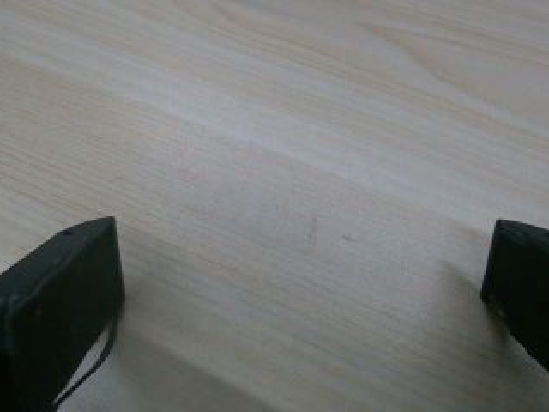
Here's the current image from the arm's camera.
Q1. Which is closest to the camera between the surface at 407,50 and the surface at 244,357?
A1. The surface at 244,357

Q2. The surface at 486,215 is how far from the camera? Measure in cm.
A2. ~13 centimetres

Q3. How far away does the surface at 144,227 sit from the point where this was shot? Measure in cm.
A3. ~13 centimetres

